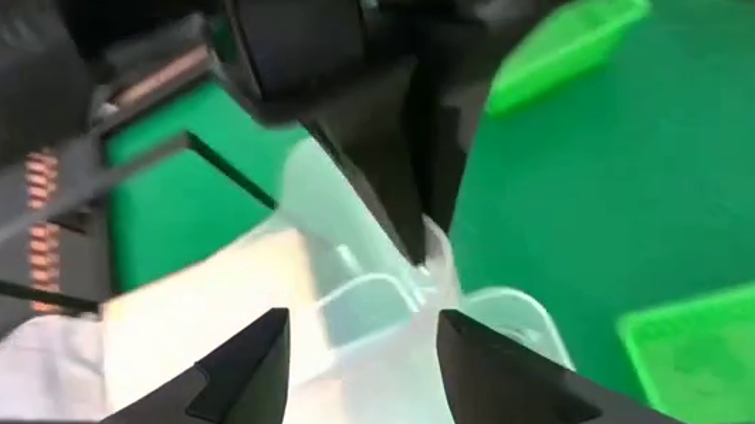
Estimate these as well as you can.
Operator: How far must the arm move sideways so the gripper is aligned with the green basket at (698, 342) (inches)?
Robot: For the green basket at (698, 342): 8.5 in to the right.
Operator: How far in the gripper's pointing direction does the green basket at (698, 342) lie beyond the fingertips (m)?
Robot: Roughly 0.142 m.
